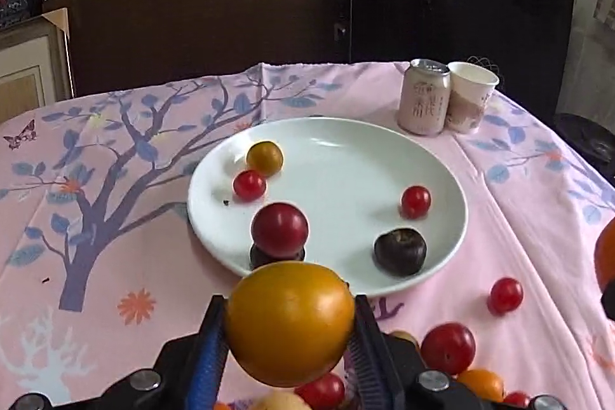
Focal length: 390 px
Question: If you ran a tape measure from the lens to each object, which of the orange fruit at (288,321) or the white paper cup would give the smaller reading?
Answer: the orange fruit

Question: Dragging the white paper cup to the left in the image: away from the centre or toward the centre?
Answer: toward the centre

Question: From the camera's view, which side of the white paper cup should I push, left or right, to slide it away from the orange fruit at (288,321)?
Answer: left

